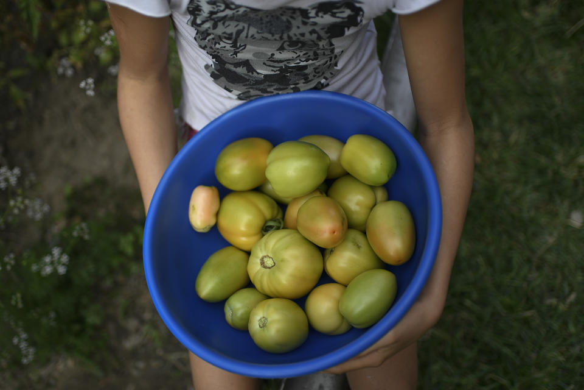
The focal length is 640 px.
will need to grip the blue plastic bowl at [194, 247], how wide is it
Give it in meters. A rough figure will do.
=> About 0.33 m
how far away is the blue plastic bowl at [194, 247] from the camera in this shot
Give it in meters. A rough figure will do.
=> About 0.73 m
